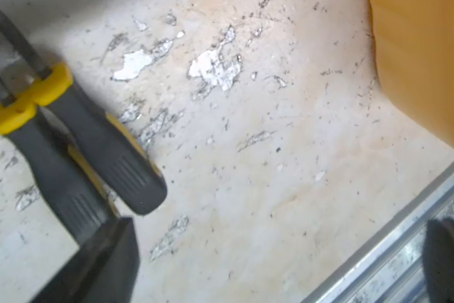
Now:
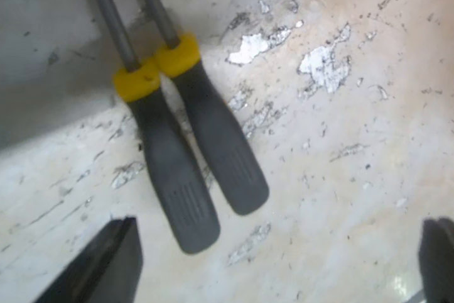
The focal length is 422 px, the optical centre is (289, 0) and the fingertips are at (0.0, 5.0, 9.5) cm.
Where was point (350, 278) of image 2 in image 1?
[280, 252]
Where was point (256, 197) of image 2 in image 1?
[154, 196]
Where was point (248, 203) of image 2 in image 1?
[147, 203]
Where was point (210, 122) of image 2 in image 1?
[92, 138]
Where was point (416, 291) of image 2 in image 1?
[352, 253]
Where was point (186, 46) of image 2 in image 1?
[57, 75]
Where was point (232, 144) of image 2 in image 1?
[118, 154]
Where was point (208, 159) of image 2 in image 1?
[98, 171]
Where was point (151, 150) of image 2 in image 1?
[38, 172]
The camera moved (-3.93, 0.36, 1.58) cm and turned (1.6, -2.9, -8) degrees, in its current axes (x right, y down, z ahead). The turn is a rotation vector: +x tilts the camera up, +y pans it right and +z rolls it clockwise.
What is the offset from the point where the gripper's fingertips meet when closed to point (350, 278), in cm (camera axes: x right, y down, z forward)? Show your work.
Match in image 1: (280, 252)
Lens distortion: small
Corrected for the turn = (280, 252) rotated by (-1.6, 2.9, 8) degrees = (265, 265)
Parallax in x = 265 - 350 = -85 px
Pixels from centre = 265 - 289 = -24 px
Depth = (focal length × move right - pixels from centre × move ahead) / parallax = (422 × (-3.93) - (-24) × 1.58) / (-85) = (-1658.46 - (-37.92)) / (-85) = -1620.54 / (-85) = 19.1 cm
Right of the camera ≈ 2.8 cm
Down from the camera ≈ 11.8 cm
From the fingertips = (right, down, depth) - fingertips = (2.8, 11.8, 19.1) - (0.0, 5.0, 9.5) = (2.8, 6.8, 9.6) cm
Between the fingers? no
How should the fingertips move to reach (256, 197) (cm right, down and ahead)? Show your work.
Match in image 1: (154, 196)
Lens distortion: small
Corrected for the turn = (154, 196) rotated by (-1.6, 2.9, 8) degrees = (149, 188)
Parallax in x = 149 - 256 = -107 px
Pixels from centre = 149 - 289 = -140 px
Depth = (focal length × move right - pixels from centre × move ahead) / parallax = (422 × (-3.93) - (-140) × 1.58) / (-107) = (-1658.46 - (-221.2)) / (-107) = -1437.26 / (-107) = 13.4 cm
Right of the camera ≈ -1.1 cm
Down from the camera ≈ 5.9 cm
From the fingertips = (right, down, depth) - fingertips = (-1.1, 5.9, 13.4) - (0.0, 5.0, 9.5) = (-1.1, 0.9, 3.9) cm
Between the fingers? no
